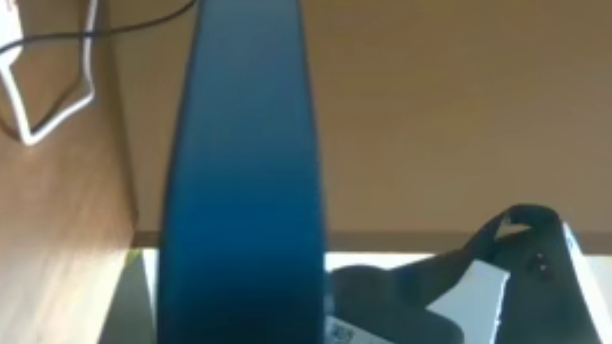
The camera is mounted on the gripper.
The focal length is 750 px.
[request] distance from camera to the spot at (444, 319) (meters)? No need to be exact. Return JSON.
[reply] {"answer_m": 0.21}
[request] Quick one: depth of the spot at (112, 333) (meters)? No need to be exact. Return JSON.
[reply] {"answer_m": 0.92}
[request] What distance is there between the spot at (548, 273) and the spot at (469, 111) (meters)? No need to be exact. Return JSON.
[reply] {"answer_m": 0.71}
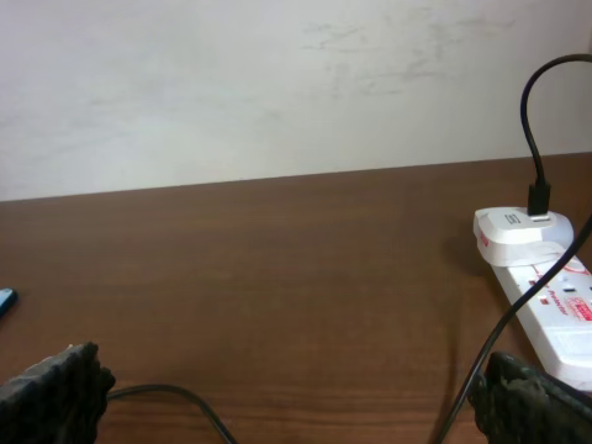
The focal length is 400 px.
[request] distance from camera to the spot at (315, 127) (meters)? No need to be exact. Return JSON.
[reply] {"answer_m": 0.60}
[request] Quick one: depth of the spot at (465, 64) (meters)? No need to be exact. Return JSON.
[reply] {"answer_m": 0.54}
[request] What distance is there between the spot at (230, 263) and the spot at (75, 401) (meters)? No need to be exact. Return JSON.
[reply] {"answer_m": 0.36}
